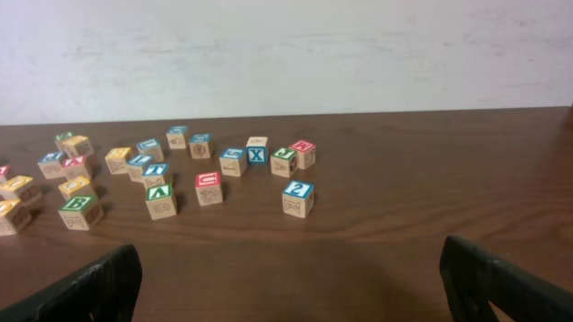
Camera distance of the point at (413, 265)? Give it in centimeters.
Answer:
Depth: 28.9 centimeters.
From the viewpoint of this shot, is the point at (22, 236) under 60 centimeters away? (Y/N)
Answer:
Y
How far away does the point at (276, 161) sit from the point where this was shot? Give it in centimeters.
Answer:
That's 42.1 centimeters.
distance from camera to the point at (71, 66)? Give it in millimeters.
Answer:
Maybe 576 millimeters.
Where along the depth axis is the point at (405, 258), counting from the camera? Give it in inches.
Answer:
Close to 11.6 inches.
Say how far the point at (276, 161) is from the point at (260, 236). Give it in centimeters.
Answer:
12.5 centimeters or so.
